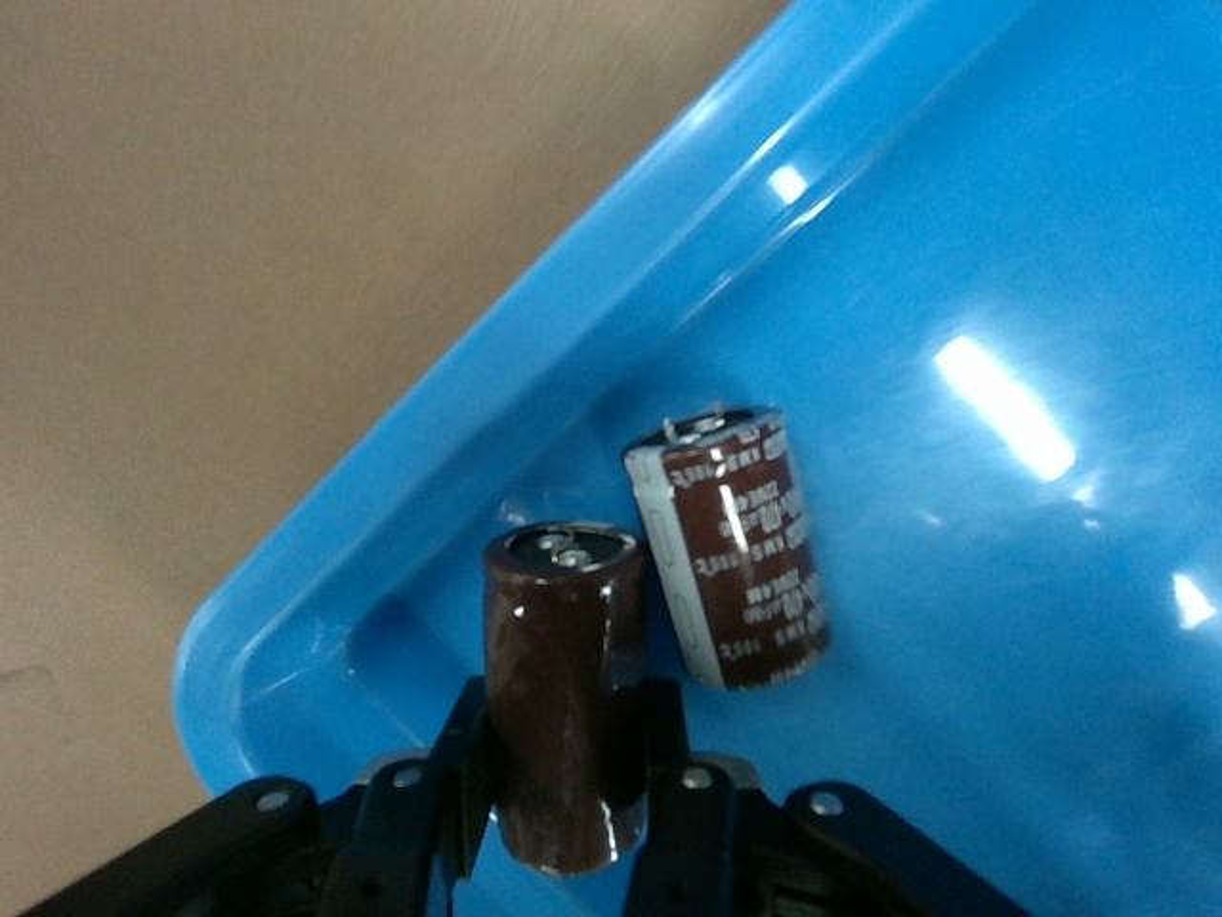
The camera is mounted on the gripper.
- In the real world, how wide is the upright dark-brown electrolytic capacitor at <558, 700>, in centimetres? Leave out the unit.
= 2.8
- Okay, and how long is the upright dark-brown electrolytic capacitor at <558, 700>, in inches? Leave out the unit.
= 2.6
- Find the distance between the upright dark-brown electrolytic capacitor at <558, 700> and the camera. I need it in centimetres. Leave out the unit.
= 13.2
